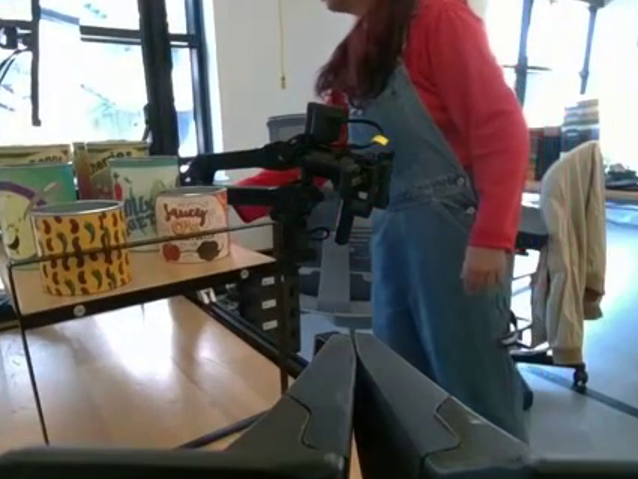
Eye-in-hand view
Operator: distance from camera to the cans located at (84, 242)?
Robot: Approximately 33.1 cm.
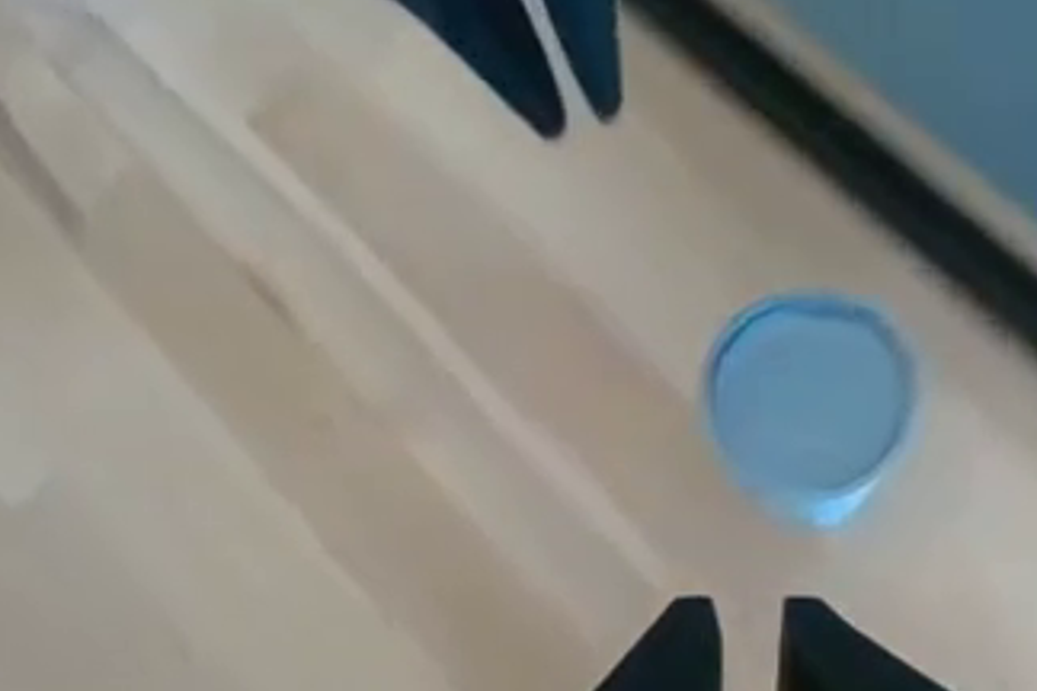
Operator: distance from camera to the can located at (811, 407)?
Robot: Approximately 31.5 cm.
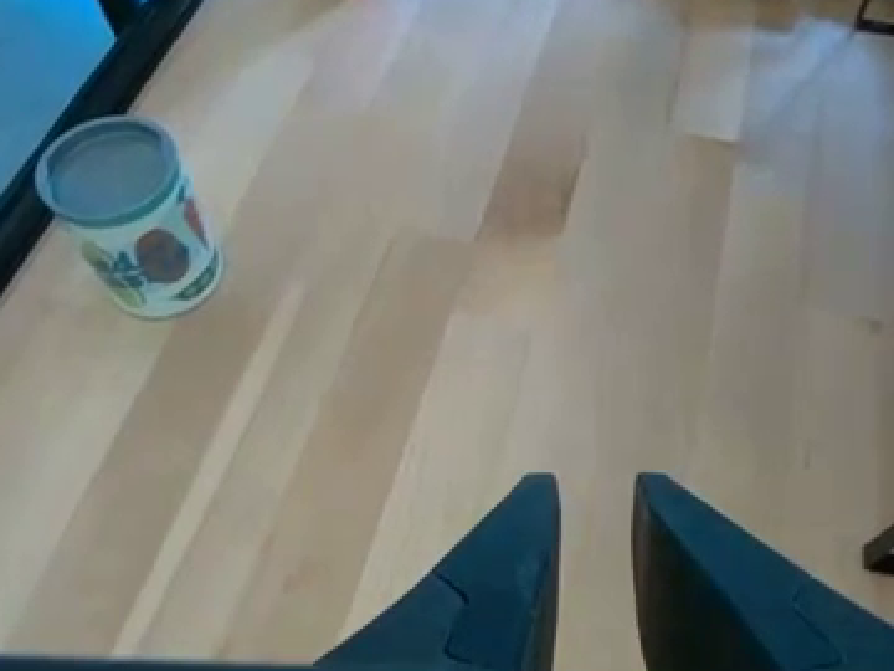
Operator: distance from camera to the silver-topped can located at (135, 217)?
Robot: Approximately 37.4 cm.
